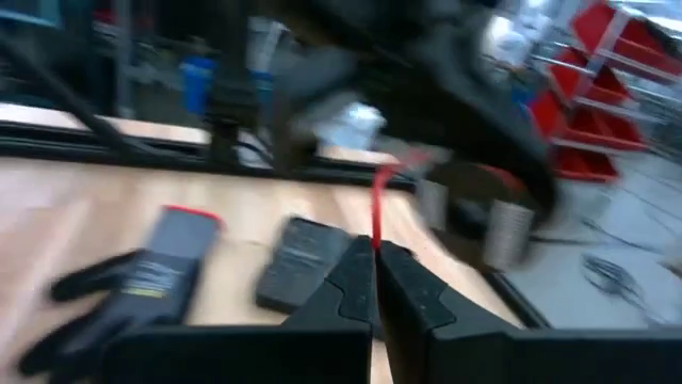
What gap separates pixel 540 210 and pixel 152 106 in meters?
2.670

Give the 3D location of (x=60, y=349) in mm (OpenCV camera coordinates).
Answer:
(-208, 114, 252)

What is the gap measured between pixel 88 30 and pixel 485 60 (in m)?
2.410

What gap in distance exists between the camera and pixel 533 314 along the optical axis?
0.436 metres

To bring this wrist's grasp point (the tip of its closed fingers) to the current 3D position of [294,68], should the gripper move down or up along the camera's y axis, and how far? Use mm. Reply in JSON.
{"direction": "up", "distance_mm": 65}

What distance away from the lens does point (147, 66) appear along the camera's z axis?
2.316m

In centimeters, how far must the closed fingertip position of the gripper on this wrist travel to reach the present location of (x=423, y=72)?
8.8

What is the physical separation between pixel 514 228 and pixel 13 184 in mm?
548

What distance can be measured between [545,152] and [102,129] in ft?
1.787

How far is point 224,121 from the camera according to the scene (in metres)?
0.532

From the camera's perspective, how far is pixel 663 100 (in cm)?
311.6

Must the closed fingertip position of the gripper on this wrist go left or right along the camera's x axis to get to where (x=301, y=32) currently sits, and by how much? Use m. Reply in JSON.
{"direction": "left", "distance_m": 0.033}

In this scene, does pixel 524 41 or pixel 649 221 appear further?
pixel 649 221

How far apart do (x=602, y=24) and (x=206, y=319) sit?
308.6 cm

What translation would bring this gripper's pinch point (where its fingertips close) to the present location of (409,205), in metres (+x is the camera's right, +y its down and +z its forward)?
(0.115, 0.002, 0.541)

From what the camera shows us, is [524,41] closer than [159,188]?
No

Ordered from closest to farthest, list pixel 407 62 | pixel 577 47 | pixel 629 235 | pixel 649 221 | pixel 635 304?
pixel 407 62, pixel 635 304, pixel 577 47, pixel 629 235, pixel 649 221

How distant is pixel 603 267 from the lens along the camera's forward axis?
232.3cm

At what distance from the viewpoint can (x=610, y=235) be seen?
287.0 centimetres

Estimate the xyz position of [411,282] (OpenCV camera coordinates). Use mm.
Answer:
(15, 19, 75)

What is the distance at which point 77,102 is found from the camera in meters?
0.459

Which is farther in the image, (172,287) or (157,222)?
(157,222)

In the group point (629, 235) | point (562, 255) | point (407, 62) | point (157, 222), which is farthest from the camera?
point (629, 235)

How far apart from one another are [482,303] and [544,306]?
162.1 centimetres

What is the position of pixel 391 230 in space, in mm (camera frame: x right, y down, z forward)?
(79, 59, 559)

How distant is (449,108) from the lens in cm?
16.3

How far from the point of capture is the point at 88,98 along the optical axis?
2039 millimetres
